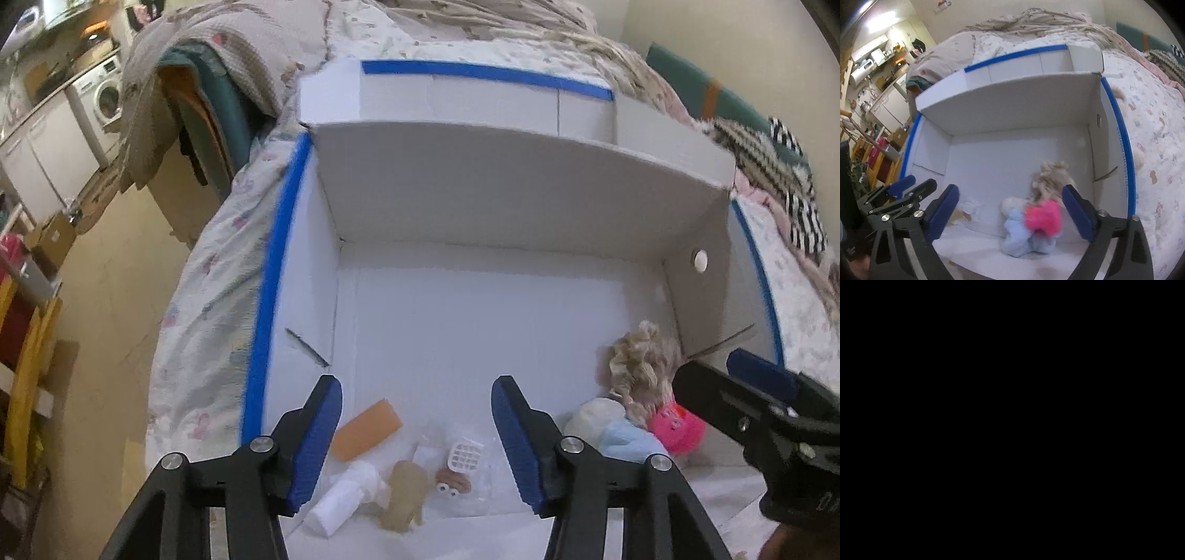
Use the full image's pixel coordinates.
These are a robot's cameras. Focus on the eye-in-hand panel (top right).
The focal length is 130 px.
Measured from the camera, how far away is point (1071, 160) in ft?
0.698

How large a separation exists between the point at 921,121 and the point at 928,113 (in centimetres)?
2.3

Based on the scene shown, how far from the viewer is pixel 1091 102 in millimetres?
167

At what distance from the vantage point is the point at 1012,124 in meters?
0.256

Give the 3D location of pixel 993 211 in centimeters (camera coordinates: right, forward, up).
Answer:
(-3.2, 22.3, -11.2)

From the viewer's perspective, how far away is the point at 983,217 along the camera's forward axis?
22.3 cm

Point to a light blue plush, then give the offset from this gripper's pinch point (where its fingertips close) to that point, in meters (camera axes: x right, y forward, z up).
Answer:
(1019, 234), offset (0.008, 0.002, -0.063)

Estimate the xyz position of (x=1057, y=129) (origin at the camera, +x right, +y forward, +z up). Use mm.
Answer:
(88, 242, 38)

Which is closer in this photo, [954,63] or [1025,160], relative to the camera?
[1025,160]

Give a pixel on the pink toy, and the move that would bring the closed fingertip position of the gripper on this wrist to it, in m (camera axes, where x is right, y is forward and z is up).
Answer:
(1044, 218), offset (0.036, 0.006, -0.042)

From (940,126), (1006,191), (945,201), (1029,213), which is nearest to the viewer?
(945,201)

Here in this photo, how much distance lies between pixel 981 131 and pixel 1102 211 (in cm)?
27.7

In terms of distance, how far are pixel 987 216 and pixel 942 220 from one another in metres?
0.167

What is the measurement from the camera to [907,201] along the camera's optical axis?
10.2 centimetres

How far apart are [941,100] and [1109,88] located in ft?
0.833

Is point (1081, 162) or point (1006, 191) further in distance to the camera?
point (1006, 191)

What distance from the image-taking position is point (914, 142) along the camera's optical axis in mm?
215

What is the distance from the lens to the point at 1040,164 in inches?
9.03

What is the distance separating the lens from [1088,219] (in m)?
0.062
